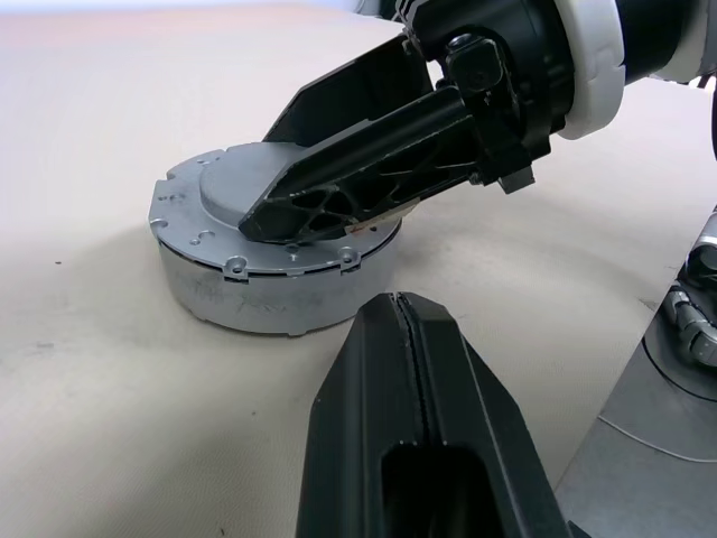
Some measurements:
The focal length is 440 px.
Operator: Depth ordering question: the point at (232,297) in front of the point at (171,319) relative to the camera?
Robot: yes
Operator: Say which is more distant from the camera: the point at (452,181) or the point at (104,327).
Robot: the point at (104,327)
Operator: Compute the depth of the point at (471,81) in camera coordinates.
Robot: 4.2 in
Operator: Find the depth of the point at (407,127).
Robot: 4.2 in
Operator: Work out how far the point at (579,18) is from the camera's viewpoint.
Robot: 4.1 in
